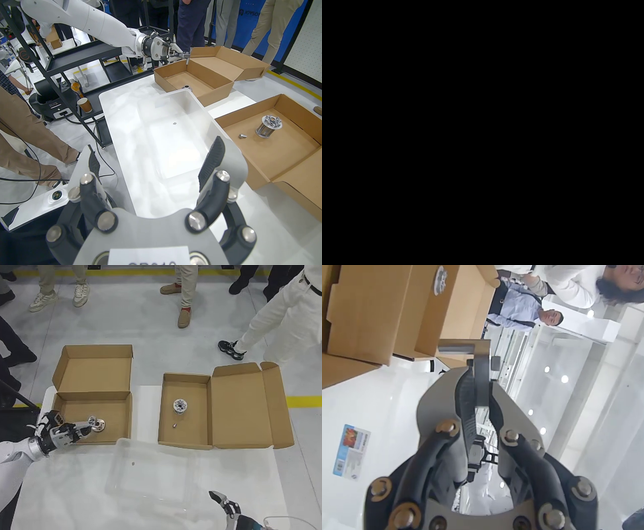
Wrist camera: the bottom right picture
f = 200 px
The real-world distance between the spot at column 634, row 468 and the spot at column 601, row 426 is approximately 94.0 cm.
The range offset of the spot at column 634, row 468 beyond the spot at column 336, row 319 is 284.7 cm.
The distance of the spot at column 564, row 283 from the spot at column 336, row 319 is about 103.3 cm.
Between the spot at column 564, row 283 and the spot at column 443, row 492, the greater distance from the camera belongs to the spot at column 564, row 283.
